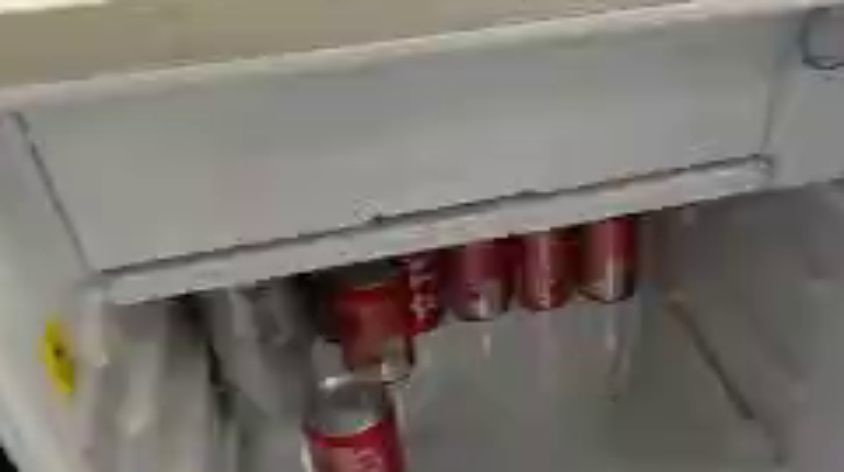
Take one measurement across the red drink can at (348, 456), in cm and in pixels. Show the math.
True size ~ 5.3 cm
Edge pixels: (315, 463), (400, 446)
Size in pixels = sqrt((400 - 315)**2 + (463 - 446)**2) = 87 px
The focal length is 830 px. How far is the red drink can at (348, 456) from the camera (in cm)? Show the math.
Depth = focal length * true size / size in pixels = 830 * 5.3 / 87 = 50.6 cm
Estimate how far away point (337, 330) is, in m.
0.644
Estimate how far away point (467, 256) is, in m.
0.678
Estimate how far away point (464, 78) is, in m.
0.351
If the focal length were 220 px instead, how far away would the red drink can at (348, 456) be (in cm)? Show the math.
Depth = focal length * true size / size in pixels = 220 * 5.3 / 87 = 13.4 cm
